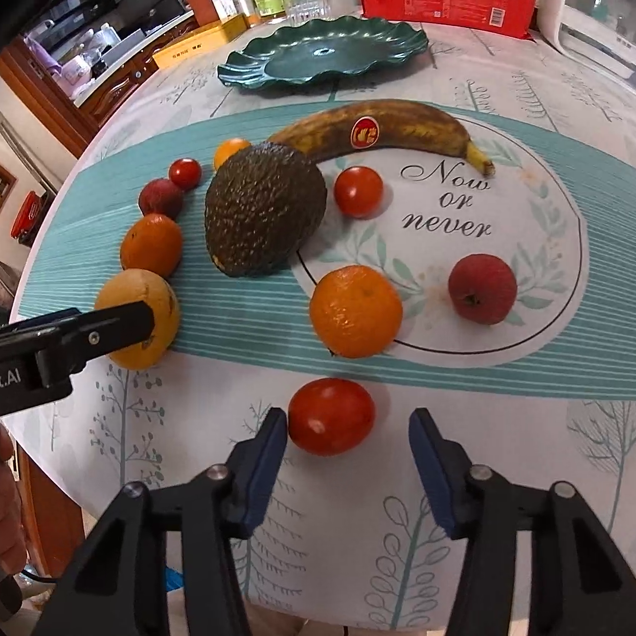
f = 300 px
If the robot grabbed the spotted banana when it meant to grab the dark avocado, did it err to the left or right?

right

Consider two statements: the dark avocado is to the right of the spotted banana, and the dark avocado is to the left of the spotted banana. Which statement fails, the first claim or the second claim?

the first claim

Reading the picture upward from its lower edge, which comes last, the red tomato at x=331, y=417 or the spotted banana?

the spotted banana

